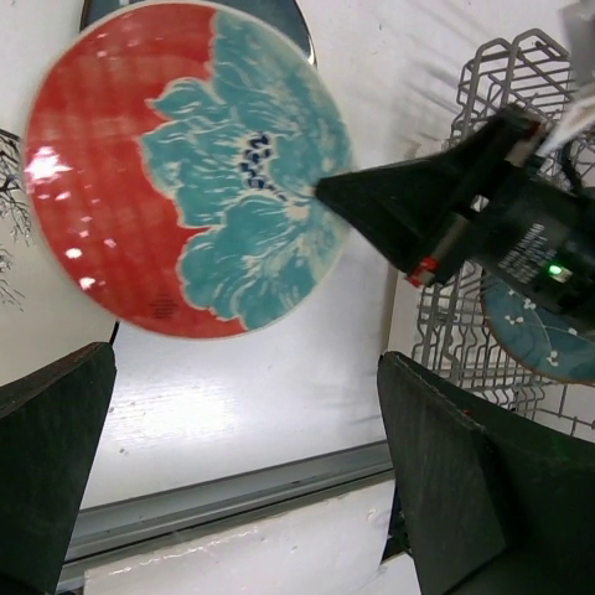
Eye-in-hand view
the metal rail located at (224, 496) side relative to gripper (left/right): Left
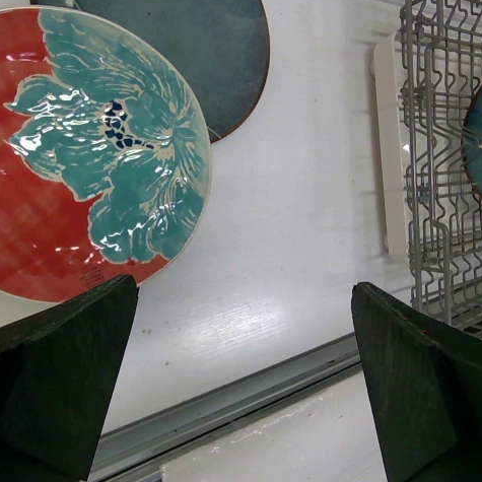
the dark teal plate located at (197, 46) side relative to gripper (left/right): Left
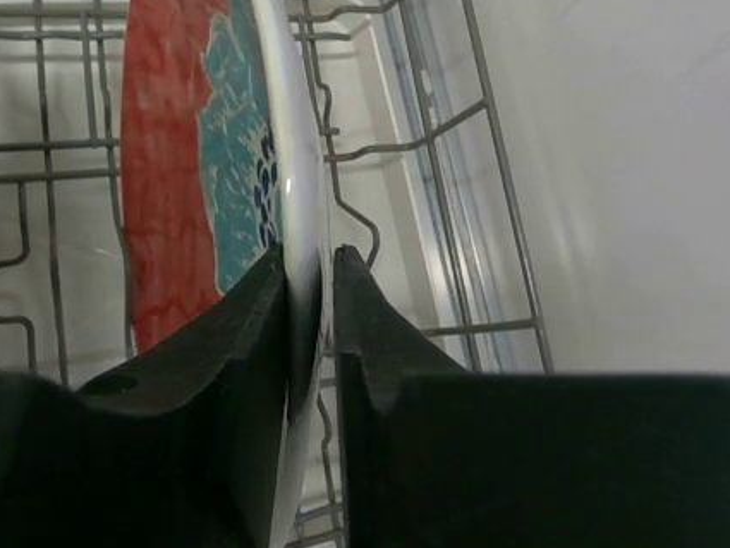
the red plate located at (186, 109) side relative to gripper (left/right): Left
